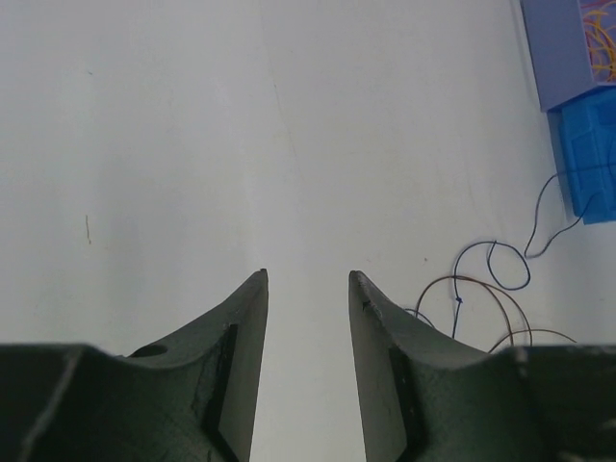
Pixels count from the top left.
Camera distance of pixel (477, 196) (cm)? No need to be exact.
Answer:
approx. 45 centimetres
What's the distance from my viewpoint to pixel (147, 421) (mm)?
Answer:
approx. 48 millimetres
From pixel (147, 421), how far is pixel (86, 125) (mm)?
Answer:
approx. 363 millimetres
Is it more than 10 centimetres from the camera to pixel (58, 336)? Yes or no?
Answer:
yes
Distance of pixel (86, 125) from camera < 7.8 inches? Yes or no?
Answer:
no
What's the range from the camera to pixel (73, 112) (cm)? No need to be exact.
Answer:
approx. 34 centimetres
